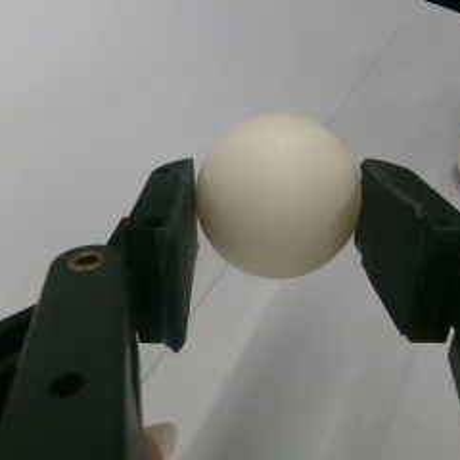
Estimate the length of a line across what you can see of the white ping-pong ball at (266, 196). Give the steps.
True span ≈ 4.0 cm
Opposite edges: (196, 196), (361, 196)
Apparent span = 361 - 196 = 165 px
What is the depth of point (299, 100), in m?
0.27
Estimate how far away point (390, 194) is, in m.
0.09
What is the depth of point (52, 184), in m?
0.21
